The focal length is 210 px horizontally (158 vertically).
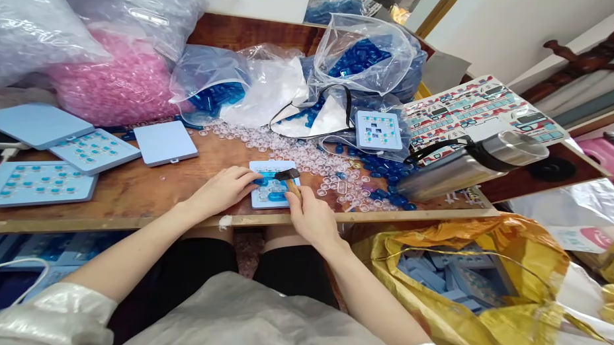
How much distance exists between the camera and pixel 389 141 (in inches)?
20.05

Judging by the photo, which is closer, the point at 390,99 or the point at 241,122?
the point at 241,122

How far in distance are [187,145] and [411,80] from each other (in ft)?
1.868

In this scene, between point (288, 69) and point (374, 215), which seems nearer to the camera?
point (374, 215)

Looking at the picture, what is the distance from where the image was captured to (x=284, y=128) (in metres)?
0.518

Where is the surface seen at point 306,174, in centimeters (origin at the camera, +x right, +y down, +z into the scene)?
(-0.2, 0.4, 47.0)

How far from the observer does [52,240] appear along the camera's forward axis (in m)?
0.422

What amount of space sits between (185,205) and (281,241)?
270mm

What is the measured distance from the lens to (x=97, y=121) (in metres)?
0.365

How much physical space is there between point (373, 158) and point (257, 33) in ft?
1.982

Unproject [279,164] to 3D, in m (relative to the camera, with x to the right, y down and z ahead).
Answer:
(-0.058, -0.023, 0.439)

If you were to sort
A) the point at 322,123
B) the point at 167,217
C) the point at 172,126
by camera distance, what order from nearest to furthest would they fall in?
1. the point at 167,217
2. the point at 172,126
3. the point at 322,123

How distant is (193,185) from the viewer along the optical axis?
387 millimetres

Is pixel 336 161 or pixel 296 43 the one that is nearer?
pixel 336 161

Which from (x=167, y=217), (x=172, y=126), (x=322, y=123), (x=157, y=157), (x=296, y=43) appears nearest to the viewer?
(x=167, y=217)

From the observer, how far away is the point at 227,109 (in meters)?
0.480

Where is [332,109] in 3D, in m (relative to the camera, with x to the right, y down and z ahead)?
(0.061, -0.209, 0.516)

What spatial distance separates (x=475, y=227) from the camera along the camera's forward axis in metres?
0.573

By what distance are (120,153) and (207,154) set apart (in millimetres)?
160

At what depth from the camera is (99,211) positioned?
0.318m

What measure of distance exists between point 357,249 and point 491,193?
36.7cm

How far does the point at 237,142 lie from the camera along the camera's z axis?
0.471 metres

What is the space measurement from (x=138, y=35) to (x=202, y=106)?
0.729 ft
